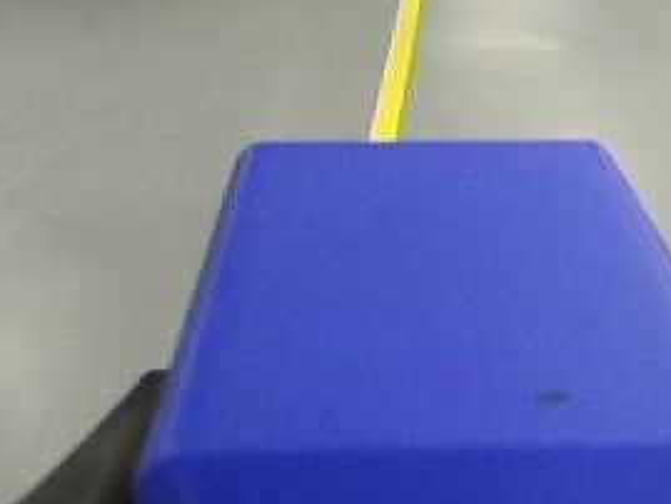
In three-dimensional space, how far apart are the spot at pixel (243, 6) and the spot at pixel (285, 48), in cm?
31.9 cm.
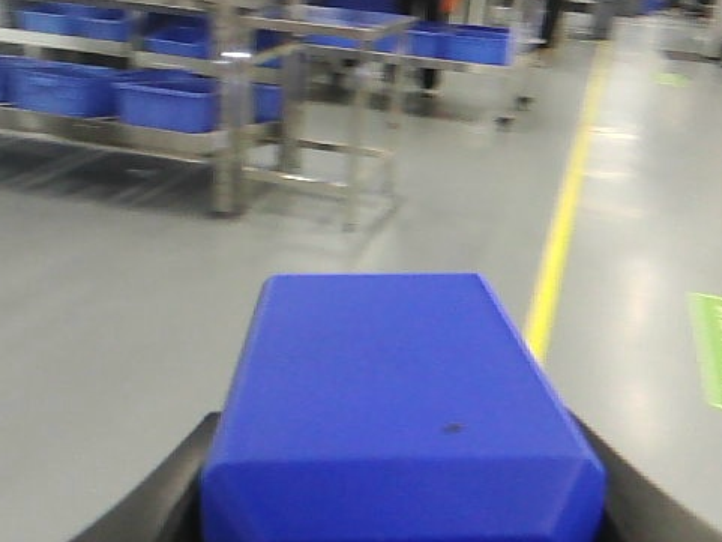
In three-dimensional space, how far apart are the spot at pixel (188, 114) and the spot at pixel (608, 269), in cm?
164.7 cm.
